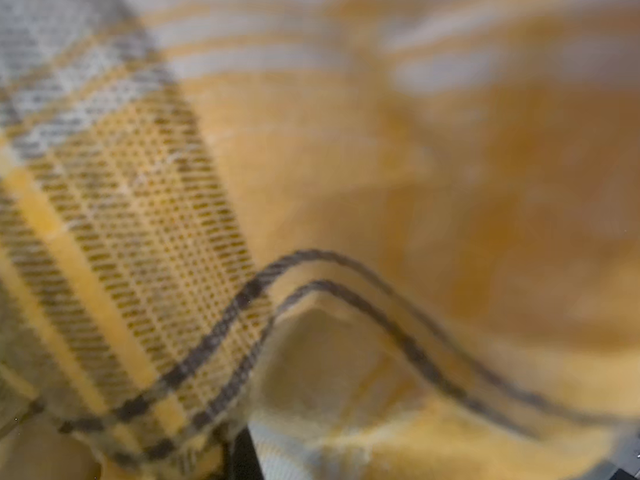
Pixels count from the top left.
Looking at this photo, what's the depth of the surface at x=224, y=436? A rough figure will do. -> about 3 inches
What distance is the surface at x=131, y=45 from the camera at? A rough figure will do. -> about 2 inches
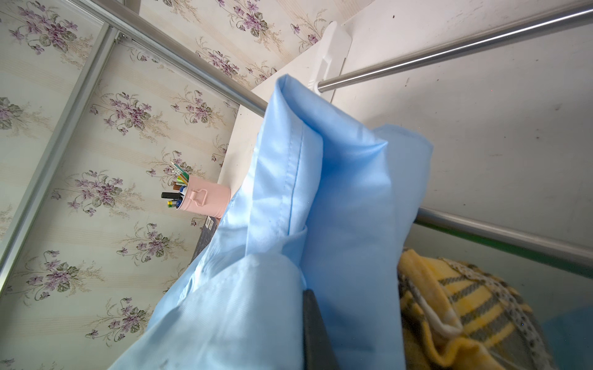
Looking at this photo, what's the depth of the surface at x=463, y=296? A rough figure will do. -> about 4 inches
What distance is the surface at x=85, y=172 from the camera at? A rough figure will do. -> about 22 inches
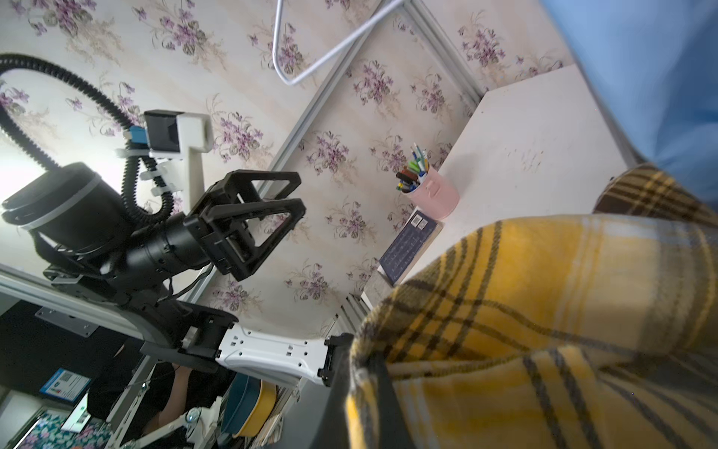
Looking at this photo, what's the depth of the surface at x=194, y=33? A rough figure will do. -> about 22 inches
What distance is the surface at x=153, y=143 from the camera at? A rough figure will do. -> about 9 inches
